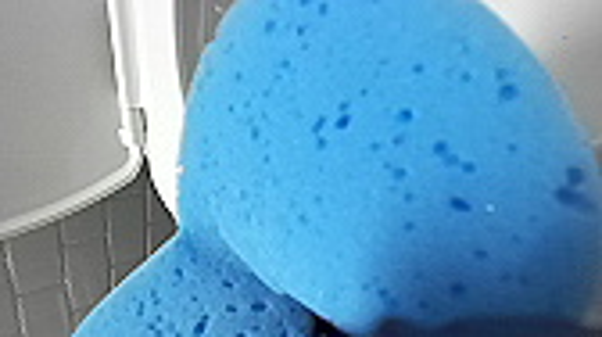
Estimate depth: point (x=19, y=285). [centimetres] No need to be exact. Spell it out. fifty-eight centimetres
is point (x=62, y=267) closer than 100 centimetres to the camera yes
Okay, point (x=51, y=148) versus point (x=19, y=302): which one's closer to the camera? point (x=51, y=148)
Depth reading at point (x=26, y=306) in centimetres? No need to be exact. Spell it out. sixty centimetres
